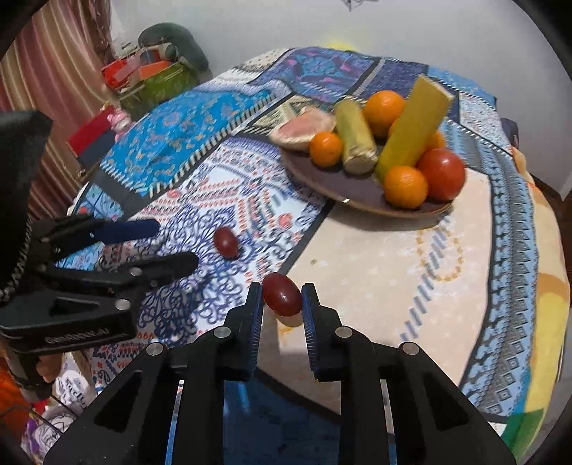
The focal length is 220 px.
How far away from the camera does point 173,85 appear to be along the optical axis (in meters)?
1.074

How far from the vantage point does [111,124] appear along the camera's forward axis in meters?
0.631

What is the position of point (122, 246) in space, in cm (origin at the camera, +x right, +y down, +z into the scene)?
(-15.6, 0.9, 17.9)

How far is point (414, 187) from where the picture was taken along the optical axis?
0.463 ft

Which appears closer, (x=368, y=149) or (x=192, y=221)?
(x=368, y=149)

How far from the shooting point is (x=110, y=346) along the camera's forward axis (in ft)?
0.409

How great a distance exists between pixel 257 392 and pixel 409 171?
187 millimetres

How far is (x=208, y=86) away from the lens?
1.247ft

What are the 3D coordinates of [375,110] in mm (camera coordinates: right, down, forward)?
(109, -144, 205)

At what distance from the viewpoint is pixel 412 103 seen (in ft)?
0.422

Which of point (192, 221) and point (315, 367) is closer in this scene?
point (315, 367)

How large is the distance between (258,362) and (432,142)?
0.238m

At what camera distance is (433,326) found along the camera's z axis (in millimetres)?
120

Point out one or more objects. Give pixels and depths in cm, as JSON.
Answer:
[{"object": "red fruit", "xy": [281, 294], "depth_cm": 11.5}]

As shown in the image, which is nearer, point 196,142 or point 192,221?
point 192,221

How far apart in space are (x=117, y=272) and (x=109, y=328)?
0.106 feet

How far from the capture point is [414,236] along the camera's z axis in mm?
157

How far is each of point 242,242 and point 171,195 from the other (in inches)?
4.50
